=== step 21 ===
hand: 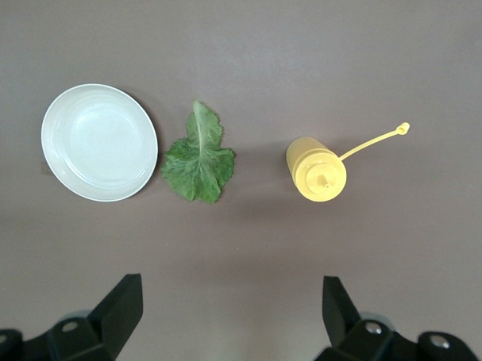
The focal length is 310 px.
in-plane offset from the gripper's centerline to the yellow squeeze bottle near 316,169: 8 cm to the right, 4 cm up.
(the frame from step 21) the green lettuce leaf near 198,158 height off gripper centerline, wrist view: 4 cm up.
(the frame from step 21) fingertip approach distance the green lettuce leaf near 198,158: 36 cm.
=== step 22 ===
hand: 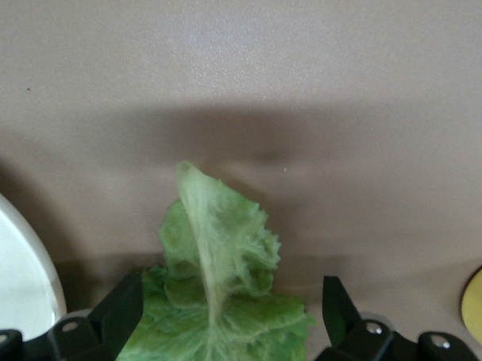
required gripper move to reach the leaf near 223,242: 0 cm to the left, 3 cm up, 2 cm back.
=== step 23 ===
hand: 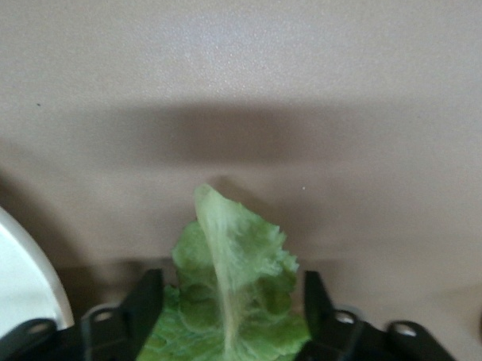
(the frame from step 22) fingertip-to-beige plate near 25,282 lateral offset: 11 cm to the left.
